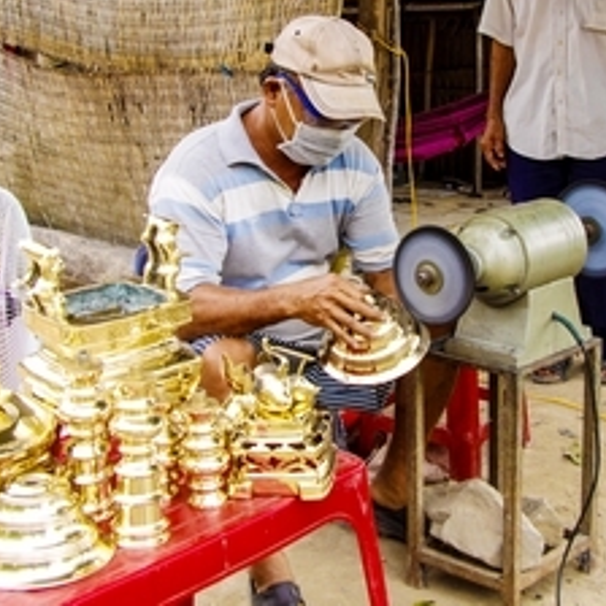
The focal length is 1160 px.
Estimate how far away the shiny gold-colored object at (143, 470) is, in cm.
191.2
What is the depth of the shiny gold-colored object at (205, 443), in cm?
202.0
